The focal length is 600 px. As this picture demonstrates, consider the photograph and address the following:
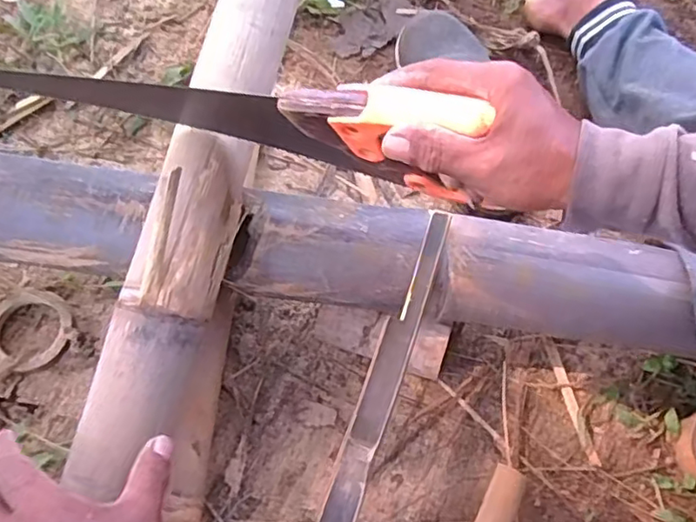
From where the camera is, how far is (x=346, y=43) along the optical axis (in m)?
0.793

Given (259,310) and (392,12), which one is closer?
(259,310)

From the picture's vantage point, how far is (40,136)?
2.452 feet

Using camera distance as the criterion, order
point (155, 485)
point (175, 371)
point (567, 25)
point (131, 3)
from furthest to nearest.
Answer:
point (131, 3), point (567, 25), point (175, 371), point (155, 485)

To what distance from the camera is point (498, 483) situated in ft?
1.685

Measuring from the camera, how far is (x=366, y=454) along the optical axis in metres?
0.453

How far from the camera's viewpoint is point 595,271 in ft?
1.700

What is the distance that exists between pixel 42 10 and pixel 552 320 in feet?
2.541

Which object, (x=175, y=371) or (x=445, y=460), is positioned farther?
(x=445, y=460)

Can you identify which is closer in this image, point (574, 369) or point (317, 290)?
point (317, 290)

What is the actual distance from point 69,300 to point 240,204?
26.8 cm

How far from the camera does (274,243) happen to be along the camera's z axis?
1.672 feet

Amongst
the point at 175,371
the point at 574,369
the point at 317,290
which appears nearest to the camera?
the point at 175,371

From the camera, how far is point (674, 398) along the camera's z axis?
0.583 meters

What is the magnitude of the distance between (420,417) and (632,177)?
34.8 cm

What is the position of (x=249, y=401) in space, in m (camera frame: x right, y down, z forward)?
(-0.097, 0.140, 0.604)

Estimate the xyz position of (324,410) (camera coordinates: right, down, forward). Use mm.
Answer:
(-23, 146, 592)

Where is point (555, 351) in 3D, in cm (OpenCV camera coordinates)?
(21.4, 9.3, 60.8)

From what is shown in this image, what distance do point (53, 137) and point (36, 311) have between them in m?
0.220

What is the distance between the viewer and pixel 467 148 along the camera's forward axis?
335 mm

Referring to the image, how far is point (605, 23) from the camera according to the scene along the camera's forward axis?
696 millimetres

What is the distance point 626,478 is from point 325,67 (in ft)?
1.924

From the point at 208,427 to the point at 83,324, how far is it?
0.194 meters
